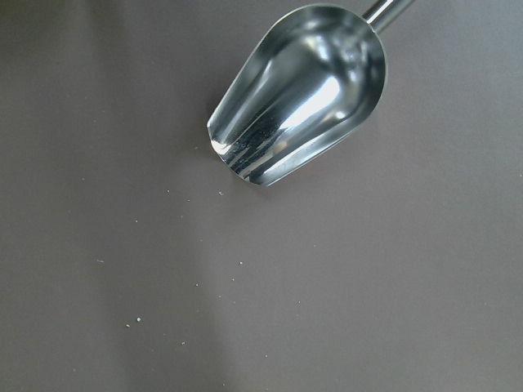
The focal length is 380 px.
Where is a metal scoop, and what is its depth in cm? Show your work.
Pixel: (303, 91)
Edges: (259, 42), (367, 117)
Apparent span = √((367 - 259)² + (117 - 42)²) = 131 px
Actual span ≈ 9.6 cm
Distance from the camera = focal length × actual span / apparent span = 380 × 9.6 / 131 = 27.8 cm
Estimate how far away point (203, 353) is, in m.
0.330
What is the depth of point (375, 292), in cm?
32.6
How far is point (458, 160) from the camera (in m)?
0.318
